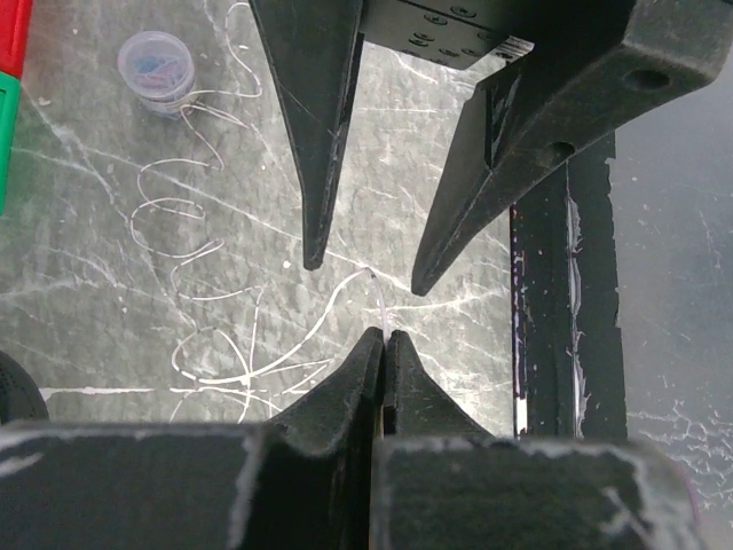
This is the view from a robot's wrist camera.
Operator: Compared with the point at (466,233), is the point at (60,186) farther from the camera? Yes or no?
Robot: Yes.
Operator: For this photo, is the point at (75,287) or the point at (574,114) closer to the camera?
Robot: point at (574,114)
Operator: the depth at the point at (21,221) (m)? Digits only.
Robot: 0.460
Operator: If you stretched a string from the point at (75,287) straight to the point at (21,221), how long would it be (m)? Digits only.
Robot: 0.075
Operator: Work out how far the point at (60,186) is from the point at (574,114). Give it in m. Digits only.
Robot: 0.487
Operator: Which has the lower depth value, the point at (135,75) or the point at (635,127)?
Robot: point at (135,75)
